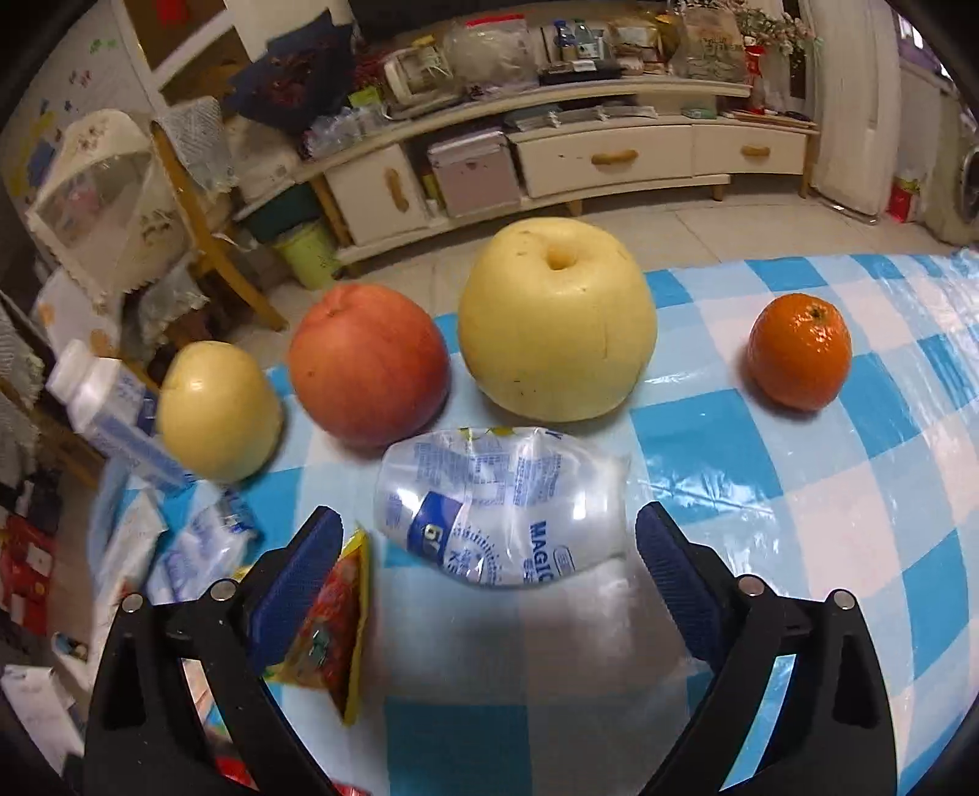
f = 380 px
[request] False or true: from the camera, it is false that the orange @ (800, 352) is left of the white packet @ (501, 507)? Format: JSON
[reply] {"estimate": "true"}
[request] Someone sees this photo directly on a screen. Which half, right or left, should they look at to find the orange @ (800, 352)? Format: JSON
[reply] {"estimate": "right"}
